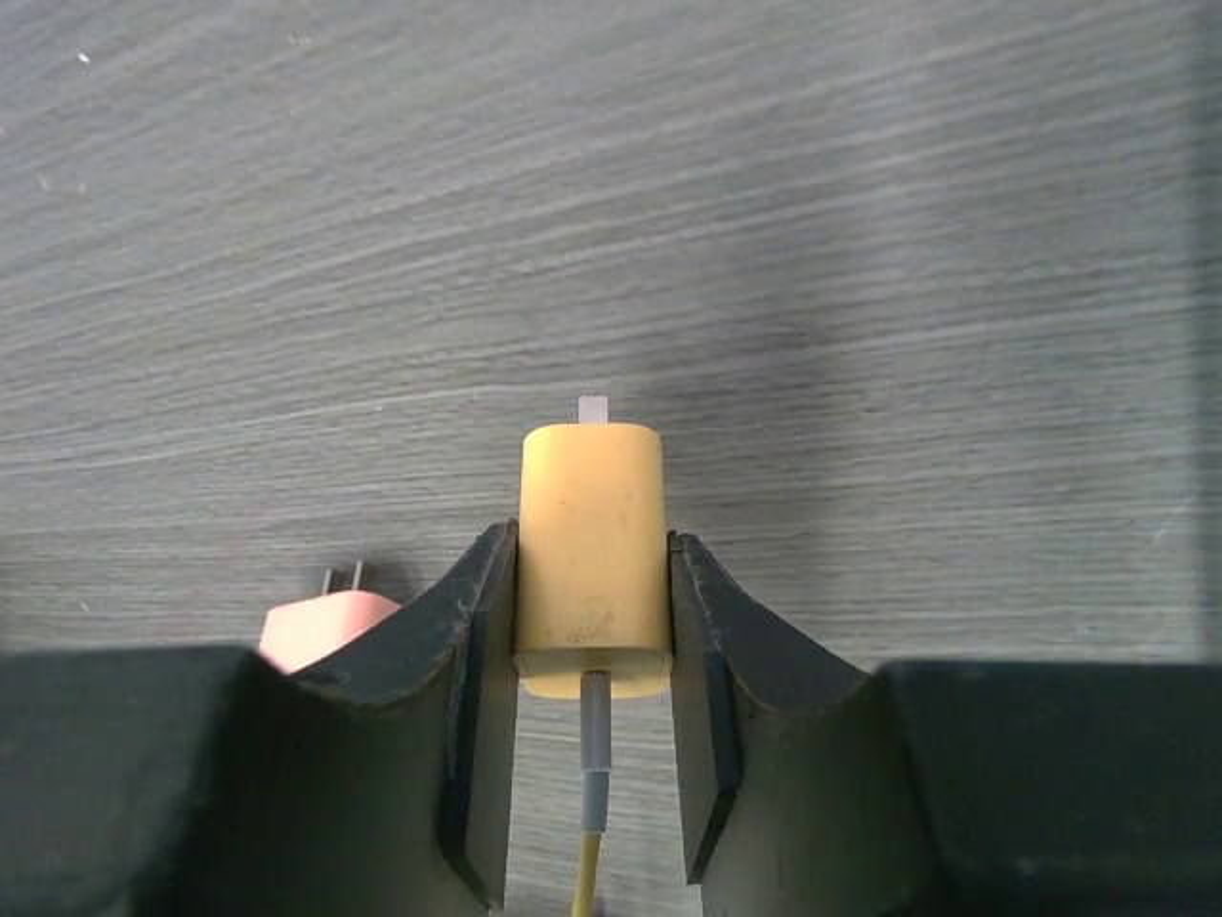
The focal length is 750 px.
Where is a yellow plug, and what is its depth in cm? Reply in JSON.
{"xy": [592, 520], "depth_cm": 12.8}
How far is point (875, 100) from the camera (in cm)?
16.5
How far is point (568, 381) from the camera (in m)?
0.198
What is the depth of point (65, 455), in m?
0.279
